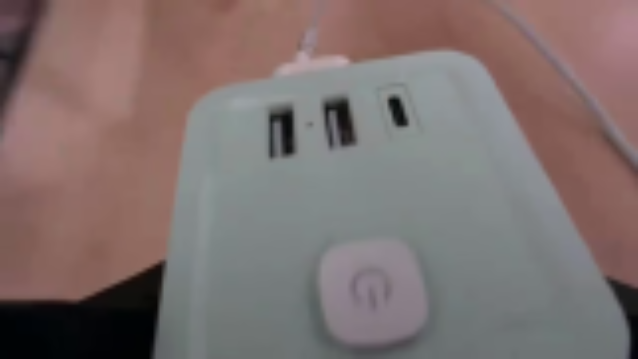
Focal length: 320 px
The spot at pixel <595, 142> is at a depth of 14.0 cm.
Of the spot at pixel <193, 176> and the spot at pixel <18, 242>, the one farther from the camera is the spot at pixel <18, 242>.
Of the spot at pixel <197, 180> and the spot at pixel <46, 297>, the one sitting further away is the spot at pixel <46, 297>.
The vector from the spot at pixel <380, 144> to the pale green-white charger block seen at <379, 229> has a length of 1.7 cm.
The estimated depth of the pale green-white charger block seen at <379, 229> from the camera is 5.2 cm.
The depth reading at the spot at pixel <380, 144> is 5.9 cm.
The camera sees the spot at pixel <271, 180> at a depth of 6.0 cm.
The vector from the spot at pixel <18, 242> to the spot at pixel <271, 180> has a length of 21.7 cm.
